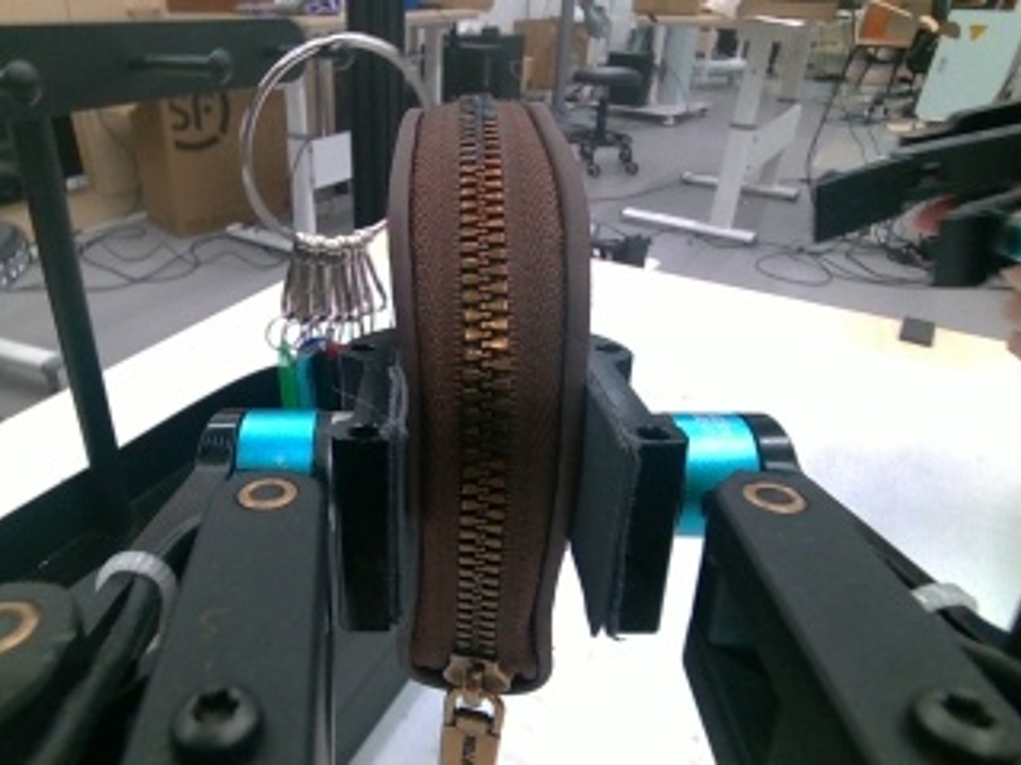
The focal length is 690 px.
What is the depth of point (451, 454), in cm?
8.9
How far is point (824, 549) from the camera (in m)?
0.063
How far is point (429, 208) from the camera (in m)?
0.088
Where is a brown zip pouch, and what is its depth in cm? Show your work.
Pixel: (489, 227)
Opposite edges: (409, 428), (579, 428)
Span in pixels = 579 − 409 = 170 px
True span ≈ 2.2 cm
Depth = focal length × true span ÷ span in pixels = 690 × 2.2 ÷ 170 = 8.9 cm
